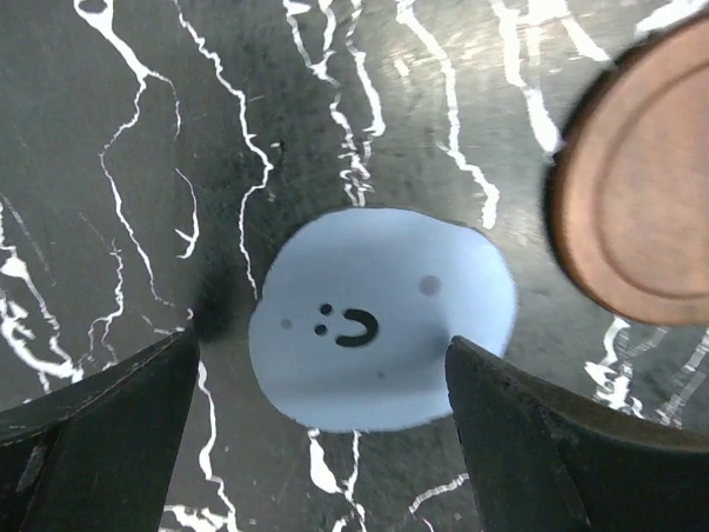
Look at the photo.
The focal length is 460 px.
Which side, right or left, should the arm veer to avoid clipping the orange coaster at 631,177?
Left
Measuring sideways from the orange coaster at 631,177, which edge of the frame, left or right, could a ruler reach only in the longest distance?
Left
